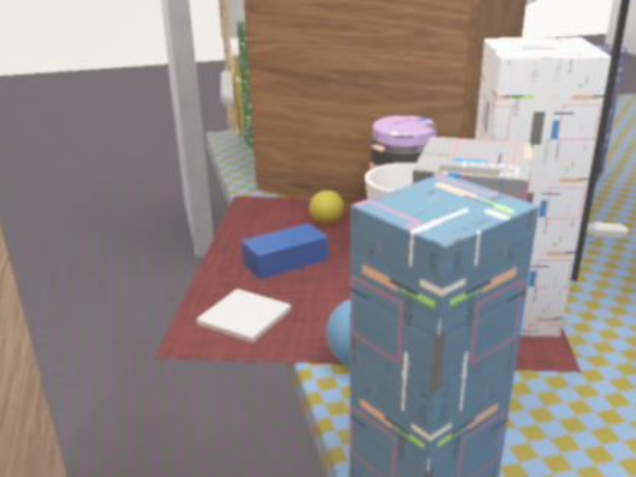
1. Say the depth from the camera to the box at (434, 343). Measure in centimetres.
33.9 cm
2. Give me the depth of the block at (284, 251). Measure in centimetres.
69.2 cm
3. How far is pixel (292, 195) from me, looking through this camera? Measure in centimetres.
88.3 cm
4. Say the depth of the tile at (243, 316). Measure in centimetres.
61.7 cm
